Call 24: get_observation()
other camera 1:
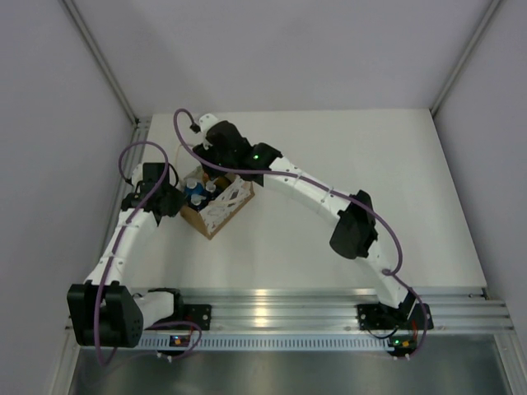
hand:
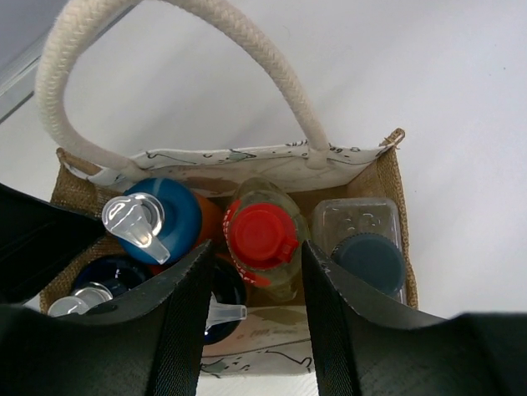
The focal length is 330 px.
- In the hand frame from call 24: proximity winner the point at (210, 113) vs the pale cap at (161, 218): pale cap at (161, 218)
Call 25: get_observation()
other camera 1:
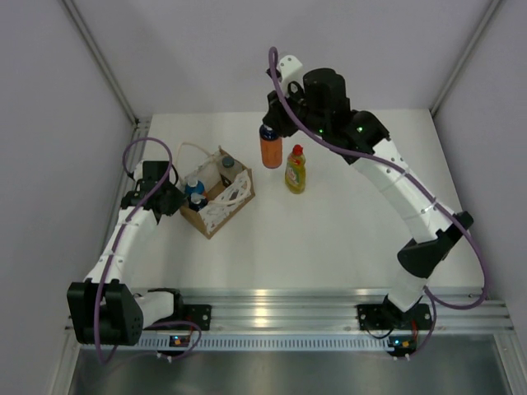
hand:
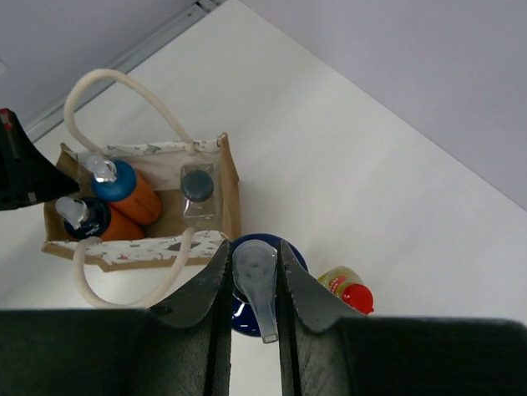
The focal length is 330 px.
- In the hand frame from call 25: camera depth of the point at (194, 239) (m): 0.422
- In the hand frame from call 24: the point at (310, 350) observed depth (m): 0.190
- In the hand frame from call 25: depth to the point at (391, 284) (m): 0.503
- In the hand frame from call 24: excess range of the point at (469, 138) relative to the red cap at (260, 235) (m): 0.204
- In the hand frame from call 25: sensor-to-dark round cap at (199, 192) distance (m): 0.364
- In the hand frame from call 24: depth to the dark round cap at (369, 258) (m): 0.154
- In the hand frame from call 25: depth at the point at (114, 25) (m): 0.653
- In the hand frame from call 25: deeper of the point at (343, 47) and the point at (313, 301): point at (343, 47)
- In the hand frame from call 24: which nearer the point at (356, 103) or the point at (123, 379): point at (123, 379)
